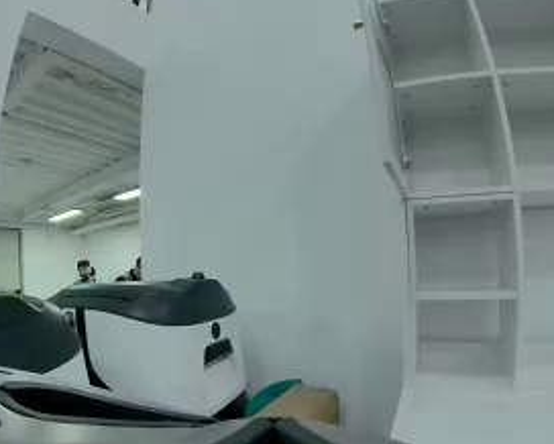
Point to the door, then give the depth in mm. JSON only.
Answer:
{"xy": [377, 88], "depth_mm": 535}

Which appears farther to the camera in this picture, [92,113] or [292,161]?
[92,113]

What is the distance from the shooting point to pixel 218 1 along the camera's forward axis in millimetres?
1536

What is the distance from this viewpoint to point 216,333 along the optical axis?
880 millimetres

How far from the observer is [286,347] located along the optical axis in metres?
1.102

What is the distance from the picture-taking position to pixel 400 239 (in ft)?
3.197

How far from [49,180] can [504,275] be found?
15.610 ft

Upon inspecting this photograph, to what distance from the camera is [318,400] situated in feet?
2.778

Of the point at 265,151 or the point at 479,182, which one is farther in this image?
the point at 265,151

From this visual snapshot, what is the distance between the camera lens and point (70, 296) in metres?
0.805

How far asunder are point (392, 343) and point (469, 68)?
0.973m

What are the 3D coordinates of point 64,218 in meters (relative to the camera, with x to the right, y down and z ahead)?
(-3.839, -0.162, 4.986)

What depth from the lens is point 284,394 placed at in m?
0.903

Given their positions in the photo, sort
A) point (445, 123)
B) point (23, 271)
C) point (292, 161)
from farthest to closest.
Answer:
point (23, 271), point (292, 161), point (445, 123)

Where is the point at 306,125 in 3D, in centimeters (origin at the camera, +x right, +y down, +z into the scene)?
(11.3, -37.6, 118.7)

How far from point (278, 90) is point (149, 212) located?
2.885 feet

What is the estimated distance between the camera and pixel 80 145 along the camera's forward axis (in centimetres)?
289.7

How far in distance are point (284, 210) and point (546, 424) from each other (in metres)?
1.027
